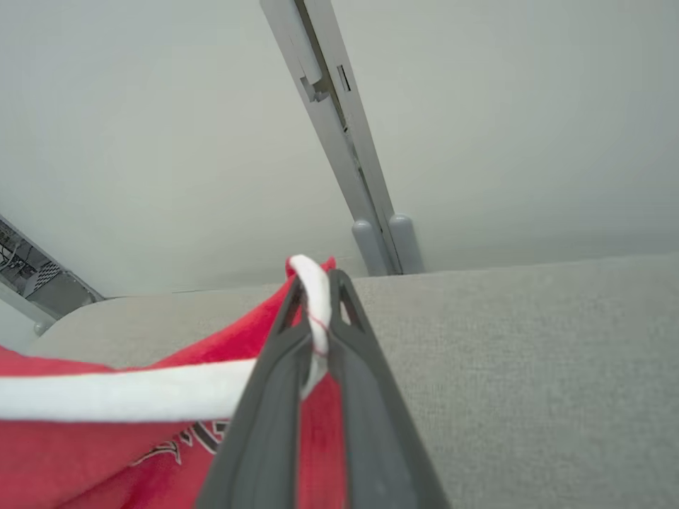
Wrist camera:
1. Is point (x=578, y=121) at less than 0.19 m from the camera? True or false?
false
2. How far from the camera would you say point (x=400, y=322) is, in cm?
Close to 32.0 cm.
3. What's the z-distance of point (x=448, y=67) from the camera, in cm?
43.2 cm from the camera.
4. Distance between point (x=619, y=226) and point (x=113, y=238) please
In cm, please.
About 99.4 cm, straight-line.
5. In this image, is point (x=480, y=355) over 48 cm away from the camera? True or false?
false
